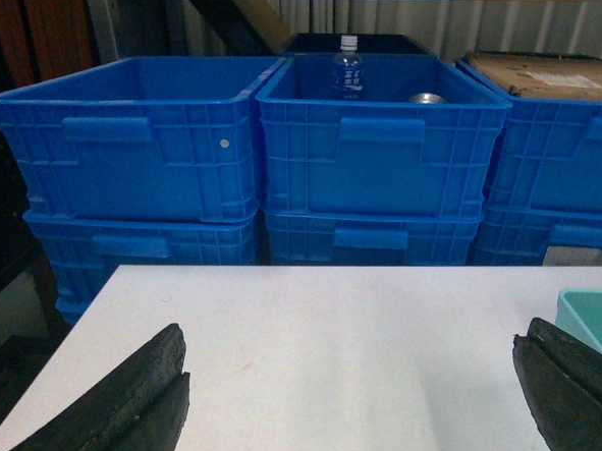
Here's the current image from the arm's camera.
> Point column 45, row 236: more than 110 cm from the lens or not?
No
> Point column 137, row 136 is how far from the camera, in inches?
19.4 in from the camera.
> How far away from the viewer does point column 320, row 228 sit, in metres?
That's 0.592 m.
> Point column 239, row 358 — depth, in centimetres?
Roughly 42.3 cm from the viewpoint.
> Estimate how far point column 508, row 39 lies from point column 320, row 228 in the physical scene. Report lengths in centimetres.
Roughly 181.2 cm.
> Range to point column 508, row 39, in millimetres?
1878 mm from the camera.
